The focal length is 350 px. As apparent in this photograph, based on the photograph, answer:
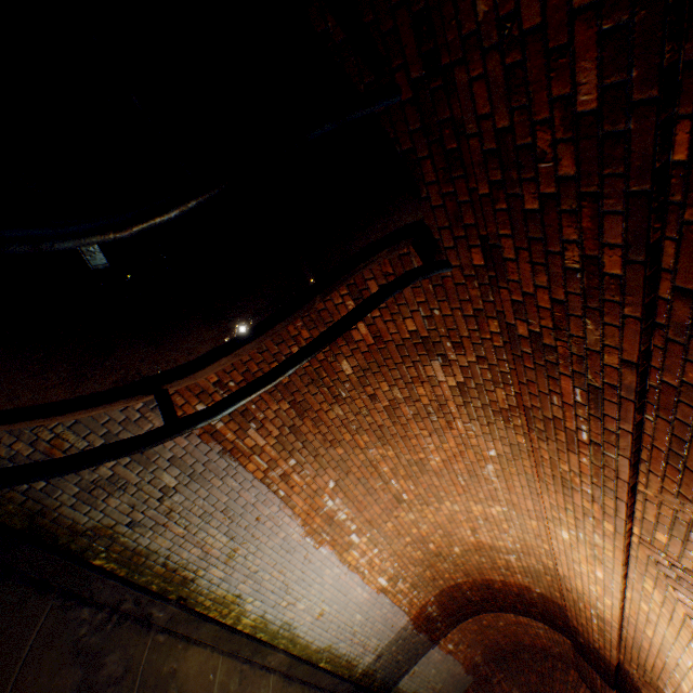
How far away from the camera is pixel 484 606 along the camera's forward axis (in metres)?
8.52

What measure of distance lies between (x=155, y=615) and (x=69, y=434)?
2.53 metres

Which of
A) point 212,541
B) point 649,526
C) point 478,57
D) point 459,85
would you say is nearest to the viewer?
point 478,57

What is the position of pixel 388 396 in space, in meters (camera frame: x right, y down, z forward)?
(0.48, 0.58, 3.99)

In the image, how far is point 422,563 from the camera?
6.68m

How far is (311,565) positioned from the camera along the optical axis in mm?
5223

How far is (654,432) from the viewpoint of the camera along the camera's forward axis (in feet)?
7.09

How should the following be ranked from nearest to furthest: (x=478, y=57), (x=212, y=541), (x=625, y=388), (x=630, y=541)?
(x=478, y=57) < (x=625, y=388) < (x=630, y=541) < (x=212, y=541)

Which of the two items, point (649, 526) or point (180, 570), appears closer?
point (649, 526)

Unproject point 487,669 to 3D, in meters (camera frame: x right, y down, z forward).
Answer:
(4.55, 10.41, 11.16)

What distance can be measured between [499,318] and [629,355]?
35.9 inches

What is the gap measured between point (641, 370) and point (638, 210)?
953mm

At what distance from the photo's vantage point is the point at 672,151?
4.16ft

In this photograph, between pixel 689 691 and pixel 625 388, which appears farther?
pixel 689 691

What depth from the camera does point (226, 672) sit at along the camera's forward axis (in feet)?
15.0

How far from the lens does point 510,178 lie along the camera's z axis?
5.65 feet

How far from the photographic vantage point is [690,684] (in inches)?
140

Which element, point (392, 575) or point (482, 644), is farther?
point (482, 644)

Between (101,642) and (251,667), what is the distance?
2.56 metres

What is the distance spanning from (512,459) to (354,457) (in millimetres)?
1929

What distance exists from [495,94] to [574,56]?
0.34 m

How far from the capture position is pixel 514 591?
24.8 ft

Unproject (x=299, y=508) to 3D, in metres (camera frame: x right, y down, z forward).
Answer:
(-0.63, 2.18, 4.67)
